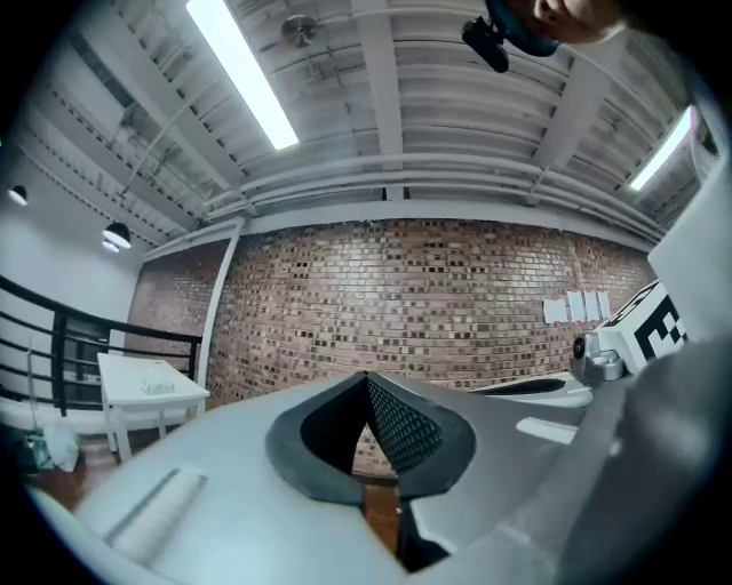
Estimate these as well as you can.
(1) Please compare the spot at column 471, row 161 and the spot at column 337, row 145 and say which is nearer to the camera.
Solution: spot at column 471, row 161
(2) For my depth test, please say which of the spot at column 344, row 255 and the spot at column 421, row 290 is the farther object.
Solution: spot at column 344, row 255
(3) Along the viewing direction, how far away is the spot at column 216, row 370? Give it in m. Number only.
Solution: 1.48
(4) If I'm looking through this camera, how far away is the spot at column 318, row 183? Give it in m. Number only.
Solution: 1.58
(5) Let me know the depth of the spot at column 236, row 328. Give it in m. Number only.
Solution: 1.61
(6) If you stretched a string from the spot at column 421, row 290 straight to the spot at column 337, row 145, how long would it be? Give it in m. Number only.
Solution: 1.75
